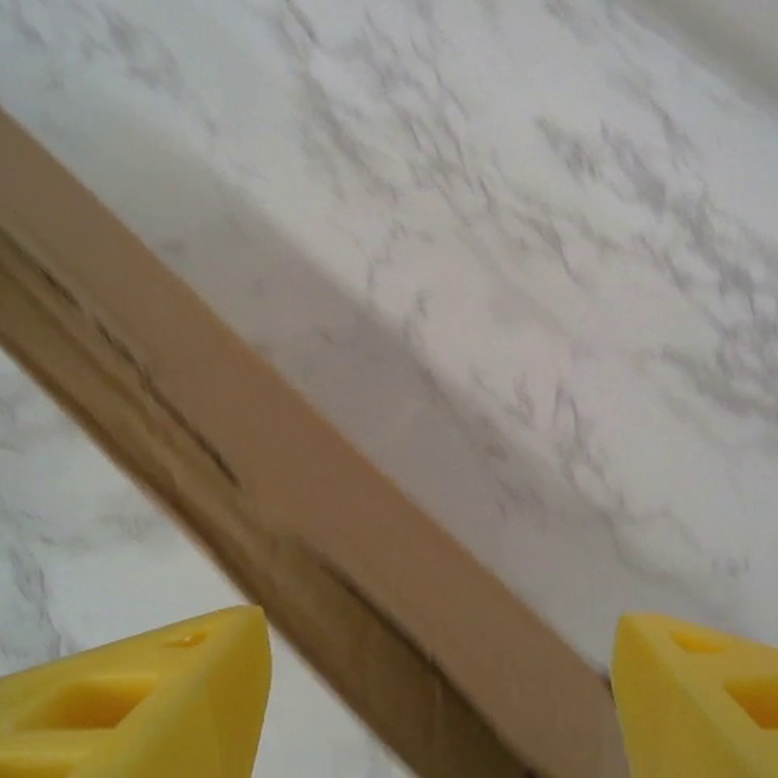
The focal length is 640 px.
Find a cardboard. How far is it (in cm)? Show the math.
Position in the image: (465, 684)
Edges: (180, 521), (299, 396)
Apparent size = √((299 − 180)² + (521 − 396)²) = 173 px
Real size ≈ 4.7 cm
Depth = focal length × real size / apparent size = 640 × 4.7 / 173 = 17.4 cm
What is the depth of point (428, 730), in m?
0.160
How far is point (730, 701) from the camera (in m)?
0.064
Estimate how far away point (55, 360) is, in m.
0.180
